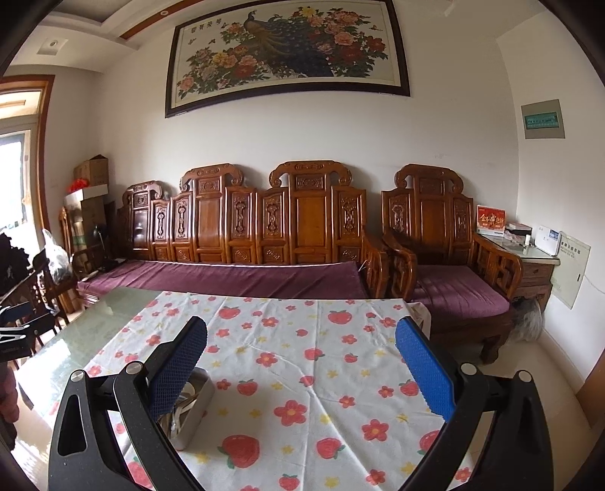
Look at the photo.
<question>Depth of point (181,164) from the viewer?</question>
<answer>It's about 1.50 metres away.</answer>
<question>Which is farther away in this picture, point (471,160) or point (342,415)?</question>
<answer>That's point (471,160).</answer>
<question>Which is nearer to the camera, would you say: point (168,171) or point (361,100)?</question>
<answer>Point (361,100) is closer.</answer>
